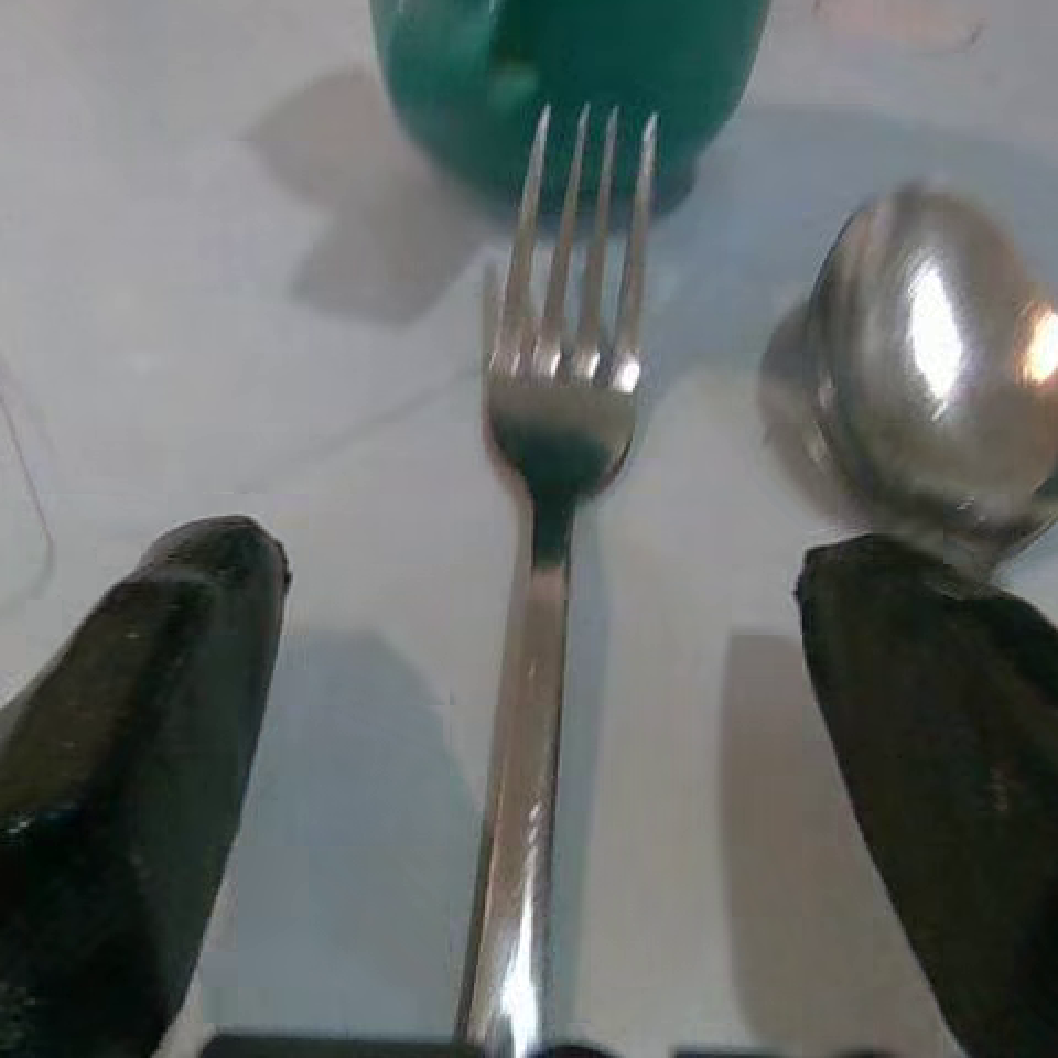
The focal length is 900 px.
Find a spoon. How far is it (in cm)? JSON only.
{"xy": [935, 375], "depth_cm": 12.5}
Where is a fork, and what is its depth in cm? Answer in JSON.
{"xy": [556, 441], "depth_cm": 13.6}
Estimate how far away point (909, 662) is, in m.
0.08
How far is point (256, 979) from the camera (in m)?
0.09
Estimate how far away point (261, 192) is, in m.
0.19
